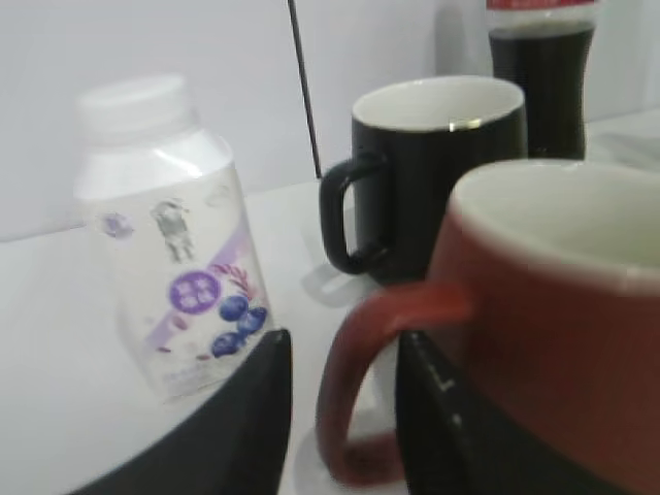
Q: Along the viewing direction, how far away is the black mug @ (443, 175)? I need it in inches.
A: 8.5 in
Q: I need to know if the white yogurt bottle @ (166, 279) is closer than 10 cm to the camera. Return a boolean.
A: false
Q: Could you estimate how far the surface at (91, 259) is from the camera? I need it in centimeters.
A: 33.2 cm
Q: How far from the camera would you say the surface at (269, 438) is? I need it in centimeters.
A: 9.0 cm
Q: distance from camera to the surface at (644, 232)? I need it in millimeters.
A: 136 mm
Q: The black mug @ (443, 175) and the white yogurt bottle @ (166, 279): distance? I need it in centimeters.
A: 12.0 cm
